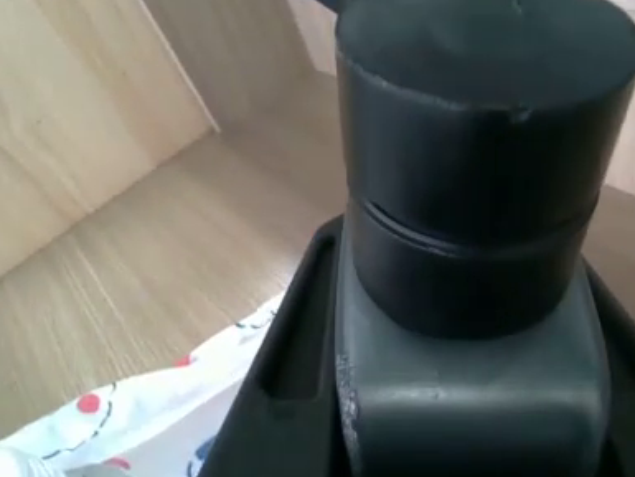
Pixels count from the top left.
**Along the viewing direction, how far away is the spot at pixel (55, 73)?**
54.2 centimetres

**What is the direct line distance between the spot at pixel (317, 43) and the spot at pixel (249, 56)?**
7.7 centimetres

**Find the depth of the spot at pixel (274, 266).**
46.7 centimetres

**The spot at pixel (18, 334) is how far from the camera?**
51.3 centimetres

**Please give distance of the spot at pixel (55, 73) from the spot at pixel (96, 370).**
28.4 centimetres

